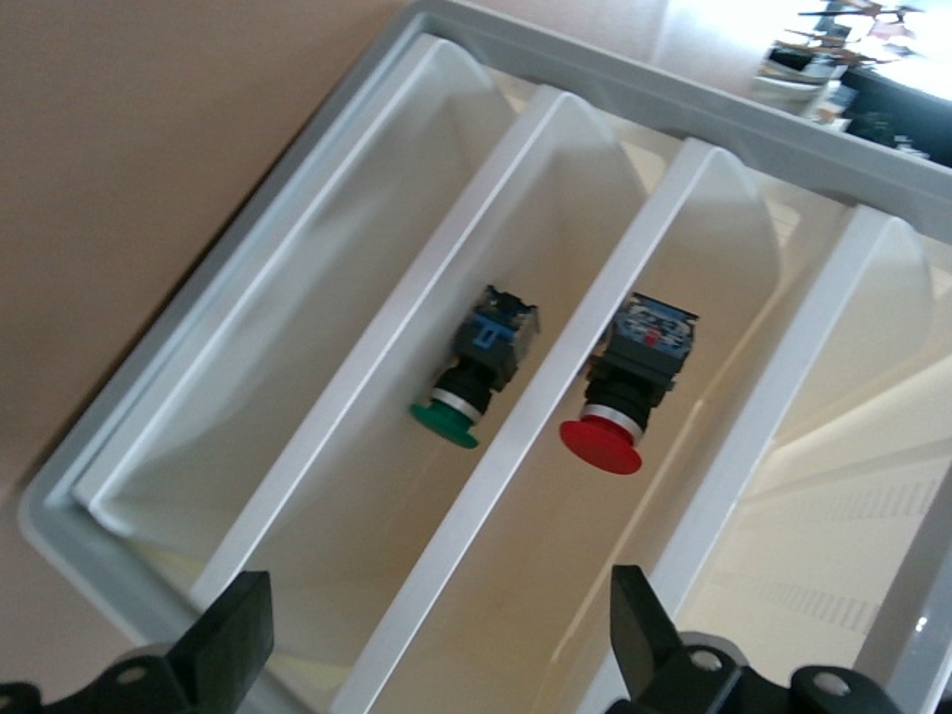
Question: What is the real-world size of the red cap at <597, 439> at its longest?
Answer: 0.037 metres

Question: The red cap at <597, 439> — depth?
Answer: 0.250 metres

